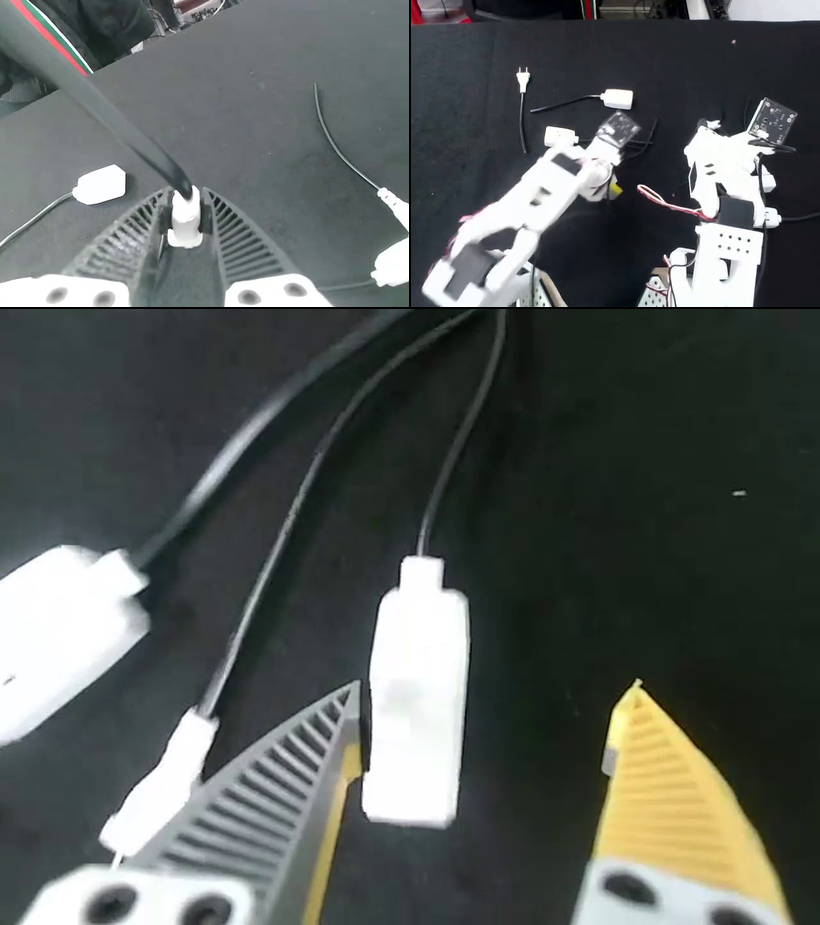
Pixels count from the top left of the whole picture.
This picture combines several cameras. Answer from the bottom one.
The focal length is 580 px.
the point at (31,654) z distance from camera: 15 cm
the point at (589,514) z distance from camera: 15 cm
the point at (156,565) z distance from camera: 17 cm
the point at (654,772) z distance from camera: 10 cm
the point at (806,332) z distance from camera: 15 cm
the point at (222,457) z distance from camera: 16 cm
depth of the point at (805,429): 15 cm
